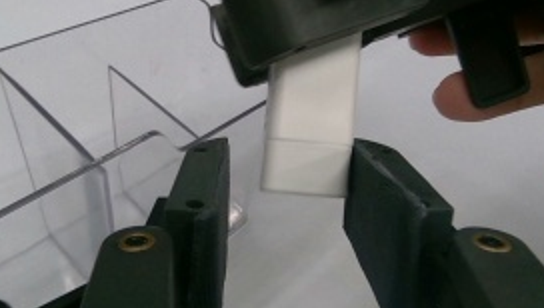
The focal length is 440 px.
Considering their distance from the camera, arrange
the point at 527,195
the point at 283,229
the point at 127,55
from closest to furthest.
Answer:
1. the point at 127,55
2. the point at 283,229
3. the point at 527,195

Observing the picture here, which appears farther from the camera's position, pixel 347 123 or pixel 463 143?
pixel 463 143

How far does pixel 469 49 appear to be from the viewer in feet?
0.464

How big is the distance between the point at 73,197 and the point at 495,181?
285mm

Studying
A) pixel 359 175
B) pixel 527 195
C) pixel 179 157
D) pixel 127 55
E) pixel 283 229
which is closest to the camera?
pixel 359 175

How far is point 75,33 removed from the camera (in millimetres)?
157

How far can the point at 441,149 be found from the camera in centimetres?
32.0

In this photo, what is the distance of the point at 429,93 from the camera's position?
1.214ft

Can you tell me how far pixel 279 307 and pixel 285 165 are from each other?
0.120m

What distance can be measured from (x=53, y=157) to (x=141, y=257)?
11.8 centimetres

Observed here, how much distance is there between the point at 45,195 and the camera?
0.105 meters

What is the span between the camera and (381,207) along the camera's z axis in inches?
3.39

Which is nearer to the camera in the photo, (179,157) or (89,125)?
(179,157)

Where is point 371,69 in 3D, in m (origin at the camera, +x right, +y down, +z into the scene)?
(0.084, -0.072, 0.377)

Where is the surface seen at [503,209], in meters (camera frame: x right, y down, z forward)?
(0.151, 0.036, 0.288)

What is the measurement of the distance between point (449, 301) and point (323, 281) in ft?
0.501

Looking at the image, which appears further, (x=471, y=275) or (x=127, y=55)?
(x=127, y=55)

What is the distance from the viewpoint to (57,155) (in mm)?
161

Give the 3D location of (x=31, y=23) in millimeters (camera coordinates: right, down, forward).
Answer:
(-181, -98, 322)

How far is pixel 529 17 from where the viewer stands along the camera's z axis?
15.1 cm

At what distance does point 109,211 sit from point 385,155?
85 millimetres

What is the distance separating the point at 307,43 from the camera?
0.090m

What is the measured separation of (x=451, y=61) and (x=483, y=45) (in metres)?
0.297
